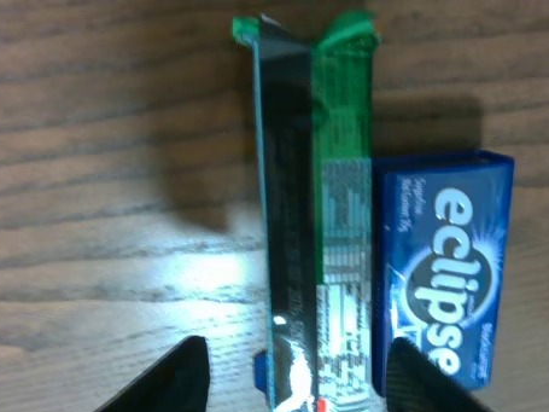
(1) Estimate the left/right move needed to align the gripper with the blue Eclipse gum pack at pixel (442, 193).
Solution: 0.041 meters right.
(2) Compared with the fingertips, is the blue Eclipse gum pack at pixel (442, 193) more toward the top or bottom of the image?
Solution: Top.
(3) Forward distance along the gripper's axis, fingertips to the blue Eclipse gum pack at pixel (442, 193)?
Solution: 0.027 meters.
